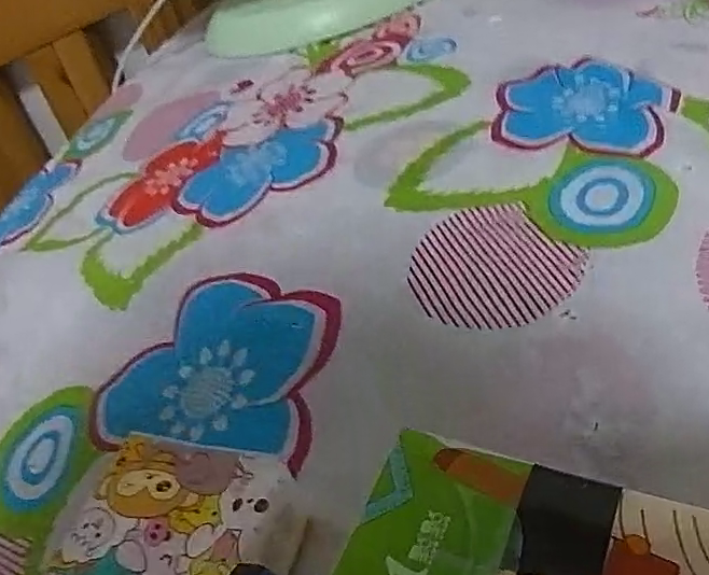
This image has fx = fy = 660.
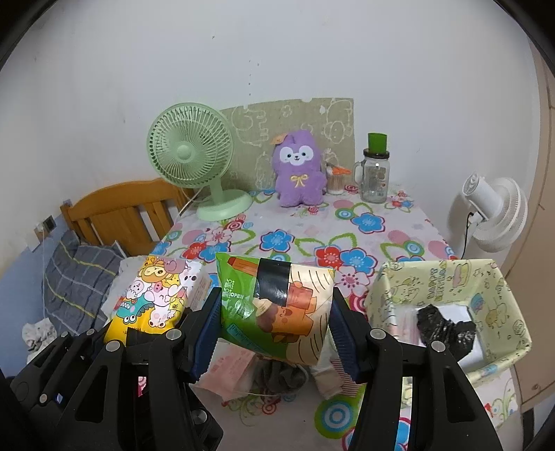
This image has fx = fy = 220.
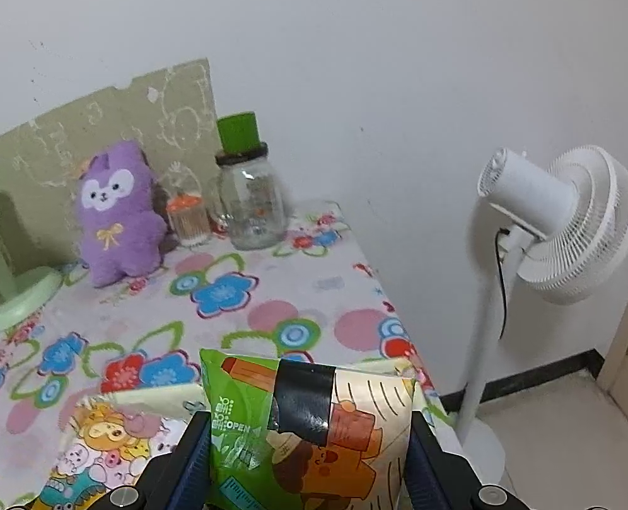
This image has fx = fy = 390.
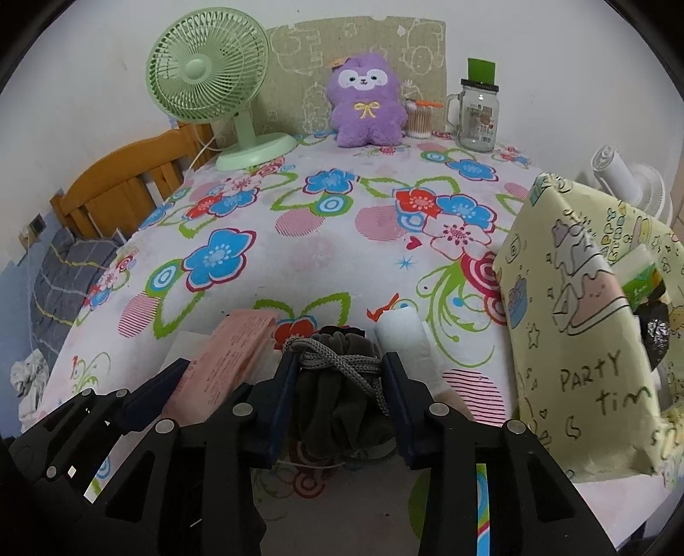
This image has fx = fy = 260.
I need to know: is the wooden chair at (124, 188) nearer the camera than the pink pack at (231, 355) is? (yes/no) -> no
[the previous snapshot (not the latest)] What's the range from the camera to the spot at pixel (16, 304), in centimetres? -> 49.5cm
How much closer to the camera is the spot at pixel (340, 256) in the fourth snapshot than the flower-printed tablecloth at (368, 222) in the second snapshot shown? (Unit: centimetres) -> 25.4cm
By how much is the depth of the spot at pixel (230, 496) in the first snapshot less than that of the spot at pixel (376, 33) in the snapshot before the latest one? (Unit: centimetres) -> 42.7cm
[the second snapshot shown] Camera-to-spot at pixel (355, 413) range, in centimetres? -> 16.2cm
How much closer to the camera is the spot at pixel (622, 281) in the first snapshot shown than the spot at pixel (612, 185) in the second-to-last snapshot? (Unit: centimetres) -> 27.6cm
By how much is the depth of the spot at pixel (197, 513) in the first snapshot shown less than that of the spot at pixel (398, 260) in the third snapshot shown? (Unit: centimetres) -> 63.3cm
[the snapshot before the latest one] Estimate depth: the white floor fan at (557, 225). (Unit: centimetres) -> 54.5cm
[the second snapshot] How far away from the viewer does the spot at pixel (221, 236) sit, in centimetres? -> 50.7cm
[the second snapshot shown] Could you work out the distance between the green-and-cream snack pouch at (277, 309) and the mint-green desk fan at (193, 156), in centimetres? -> 43.3cm
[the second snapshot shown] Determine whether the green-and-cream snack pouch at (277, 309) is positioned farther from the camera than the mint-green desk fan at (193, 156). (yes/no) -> no
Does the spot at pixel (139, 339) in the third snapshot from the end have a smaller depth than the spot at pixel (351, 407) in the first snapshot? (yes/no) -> yes
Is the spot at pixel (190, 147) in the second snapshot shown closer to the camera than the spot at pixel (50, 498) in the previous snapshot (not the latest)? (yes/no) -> no
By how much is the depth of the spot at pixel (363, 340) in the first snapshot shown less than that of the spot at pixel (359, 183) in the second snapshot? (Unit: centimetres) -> 38.5cm
